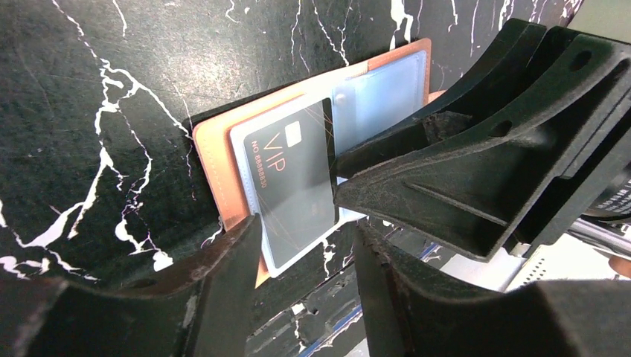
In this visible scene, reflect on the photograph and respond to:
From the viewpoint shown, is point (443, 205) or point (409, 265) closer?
point (409, 265)

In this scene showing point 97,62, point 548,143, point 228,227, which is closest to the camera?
point 97,62

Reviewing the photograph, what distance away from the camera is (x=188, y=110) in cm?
12.8

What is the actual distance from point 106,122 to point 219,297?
0.077 m

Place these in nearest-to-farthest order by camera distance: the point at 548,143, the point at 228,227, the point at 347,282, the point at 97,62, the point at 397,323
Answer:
1. the point at 397,323
2. the point at 97,62
3. the point at 548,143
4. the point at 228,227
5. the point at 347,282

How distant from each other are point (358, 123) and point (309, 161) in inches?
1.46

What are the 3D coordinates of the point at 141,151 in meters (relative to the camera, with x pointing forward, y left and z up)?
(0.123, 0.065, 0.012)

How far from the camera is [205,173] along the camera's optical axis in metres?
0.144

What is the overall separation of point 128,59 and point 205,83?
2.8 cm

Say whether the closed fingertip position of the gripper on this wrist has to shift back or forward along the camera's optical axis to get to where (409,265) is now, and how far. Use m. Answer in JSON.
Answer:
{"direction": "back", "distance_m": 0.061}

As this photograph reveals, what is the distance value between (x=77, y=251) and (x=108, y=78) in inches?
2.64

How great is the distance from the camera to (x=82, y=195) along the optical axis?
0.381 feet

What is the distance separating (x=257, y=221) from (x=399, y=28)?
0.139 m

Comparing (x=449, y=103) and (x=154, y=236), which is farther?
(x=449, y=103)

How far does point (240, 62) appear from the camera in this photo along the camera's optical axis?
5.28 inches

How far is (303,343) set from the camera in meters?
0.263

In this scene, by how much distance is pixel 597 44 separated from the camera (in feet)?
0.359

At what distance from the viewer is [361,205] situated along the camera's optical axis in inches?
6.44

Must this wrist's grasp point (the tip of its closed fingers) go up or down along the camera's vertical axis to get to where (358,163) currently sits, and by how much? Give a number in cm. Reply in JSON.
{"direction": "up", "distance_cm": 2.8}

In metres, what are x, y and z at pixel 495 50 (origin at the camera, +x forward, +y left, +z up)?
(0.159, -0.093, 0.066)

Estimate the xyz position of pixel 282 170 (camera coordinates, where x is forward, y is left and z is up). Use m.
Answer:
(0.161, 0.014, 0.005)

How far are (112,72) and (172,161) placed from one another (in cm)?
3.9

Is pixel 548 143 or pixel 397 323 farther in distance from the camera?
pixel 548 143

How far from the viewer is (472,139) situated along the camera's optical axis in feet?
0.448

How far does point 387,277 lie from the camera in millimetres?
79

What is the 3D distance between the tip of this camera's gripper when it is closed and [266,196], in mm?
24

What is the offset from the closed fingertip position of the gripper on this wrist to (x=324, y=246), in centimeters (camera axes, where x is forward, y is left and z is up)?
(7.5, -1.2, -2.7)
